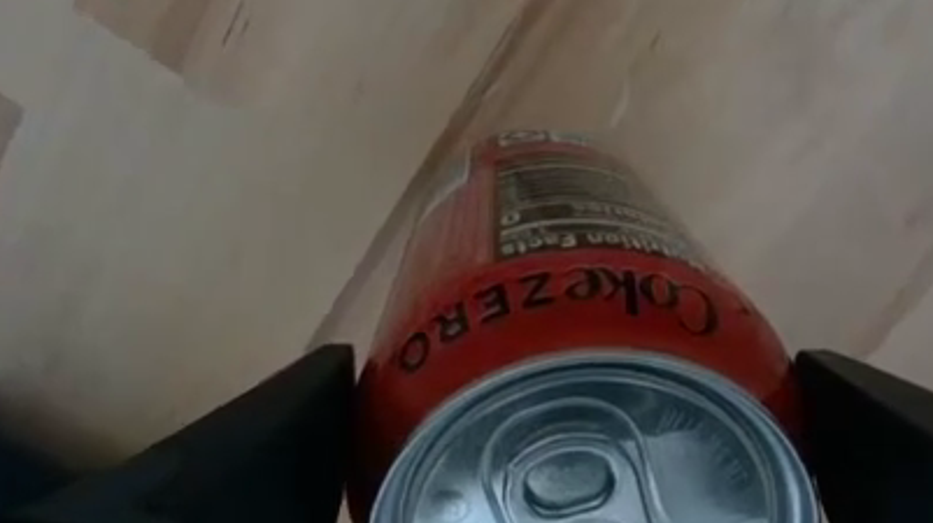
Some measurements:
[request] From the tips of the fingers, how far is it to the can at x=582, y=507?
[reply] The gap from the gripper tips to the can at x=582, y=507 is around 22 mm.
